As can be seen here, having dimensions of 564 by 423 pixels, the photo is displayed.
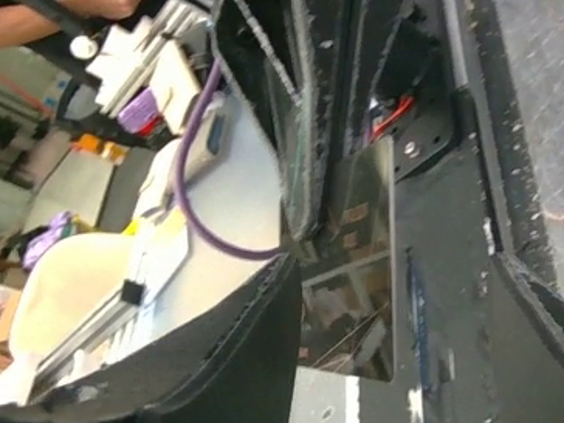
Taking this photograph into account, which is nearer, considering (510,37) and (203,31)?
(510,37)

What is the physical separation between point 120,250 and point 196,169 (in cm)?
69.3

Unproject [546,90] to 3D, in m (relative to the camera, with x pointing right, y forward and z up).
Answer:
(0.162, 0.389, 0.074)

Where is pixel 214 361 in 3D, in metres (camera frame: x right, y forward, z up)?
(-0.008, 0.088, -0.019)

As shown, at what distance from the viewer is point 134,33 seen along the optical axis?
1.454 meters

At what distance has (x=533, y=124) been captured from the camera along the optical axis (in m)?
0.385

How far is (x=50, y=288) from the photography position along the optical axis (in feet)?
4.823

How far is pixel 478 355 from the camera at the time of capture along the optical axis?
0.348 m

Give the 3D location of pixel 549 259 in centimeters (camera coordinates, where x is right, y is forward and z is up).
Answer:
(14.1, 33.5, -2.6)

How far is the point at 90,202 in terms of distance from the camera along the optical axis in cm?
460.7

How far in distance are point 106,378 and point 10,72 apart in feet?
18.322

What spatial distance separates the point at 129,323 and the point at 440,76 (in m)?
0.514

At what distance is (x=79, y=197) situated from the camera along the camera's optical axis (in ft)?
15.693

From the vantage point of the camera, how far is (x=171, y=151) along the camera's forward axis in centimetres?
93.6

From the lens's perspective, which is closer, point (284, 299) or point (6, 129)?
point (284, 299)

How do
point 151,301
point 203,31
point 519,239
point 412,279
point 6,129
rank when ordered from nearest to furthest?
point 519,239, point 412,279, point 151,301, point 203,31, point 6,129

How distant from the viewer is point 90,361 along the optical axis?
85.7 cm

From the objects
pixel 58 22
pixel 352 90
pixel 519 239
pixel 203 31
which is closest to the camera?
pixel 352 90

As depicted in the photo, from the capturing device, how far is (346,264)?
0.579 feet

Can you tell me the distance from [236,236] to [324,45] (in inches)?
20.22

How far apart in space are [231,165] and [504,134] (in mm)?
415

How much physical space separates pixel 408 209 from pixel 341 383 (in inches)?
4.84

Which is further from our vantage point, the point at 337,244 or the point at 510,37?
the point at 510,37
